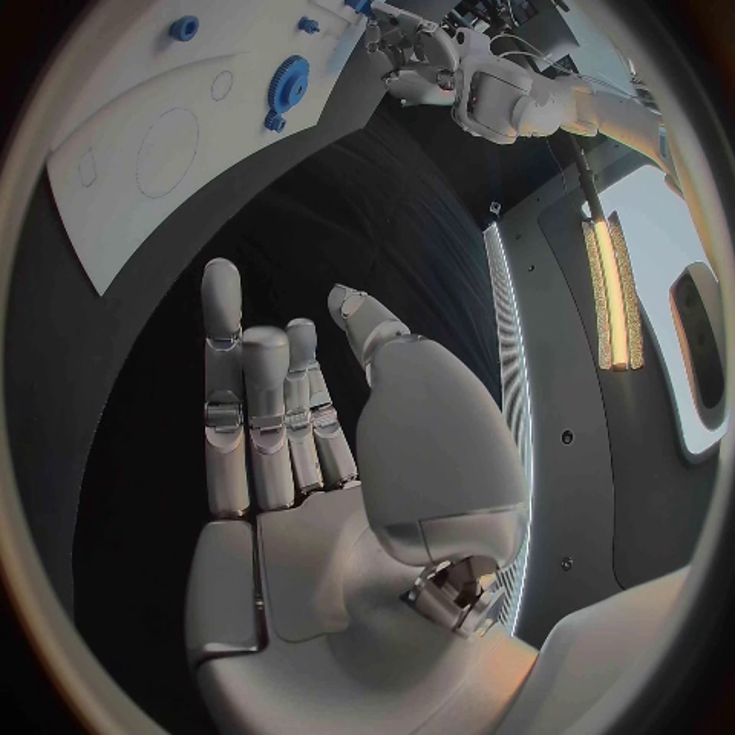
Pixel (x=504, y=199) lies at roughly 6.8 feet from the camera.
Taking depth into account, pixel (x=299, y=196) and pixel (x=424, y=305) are 2.6 feet apart.
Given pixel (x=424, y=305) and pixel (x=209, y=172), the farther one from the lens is pixel (x=424, y=305).
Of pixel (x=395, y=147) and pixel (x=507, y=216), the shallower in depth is pixel (x=395, y=147).
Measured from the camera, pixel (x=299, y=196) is 2.5 feet away.
